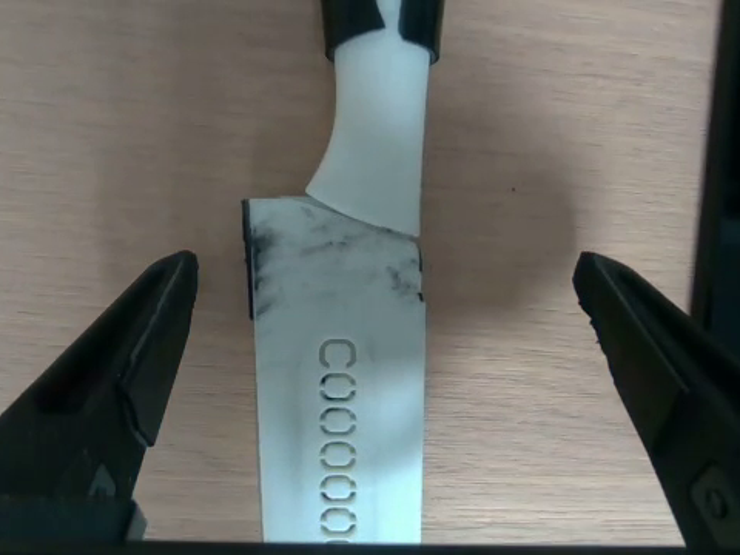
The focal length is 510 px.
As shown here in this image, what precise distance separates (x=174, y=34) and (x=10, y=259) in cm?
8.4

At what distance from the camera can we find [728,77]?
0.530ft

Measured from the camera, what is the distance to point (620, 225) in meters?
0.171

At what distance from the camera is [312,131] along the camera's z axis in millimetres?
157

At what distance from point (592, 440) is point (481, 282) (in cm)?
6.8

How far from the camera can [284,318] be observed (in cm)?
13.1

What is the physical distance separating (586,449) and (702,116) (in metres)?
0.117

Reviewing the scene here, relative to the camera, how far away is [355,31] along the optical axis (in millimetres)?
130

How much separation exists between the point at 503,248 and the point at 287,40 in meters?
0.096

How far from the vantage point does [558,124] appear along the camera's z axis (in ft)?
0.538

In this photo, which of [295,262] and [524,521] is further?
[524,521]

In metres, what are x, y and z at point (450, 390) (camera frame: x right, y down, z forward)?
(0.027, 0.038, 0.167)

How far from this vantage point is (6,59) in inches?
5.68

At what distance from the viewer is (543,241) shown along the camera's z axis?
6.67 inches

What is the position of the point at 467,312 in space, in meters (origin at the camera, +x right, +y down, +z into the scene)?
(0.032, 0.012, 0.167)
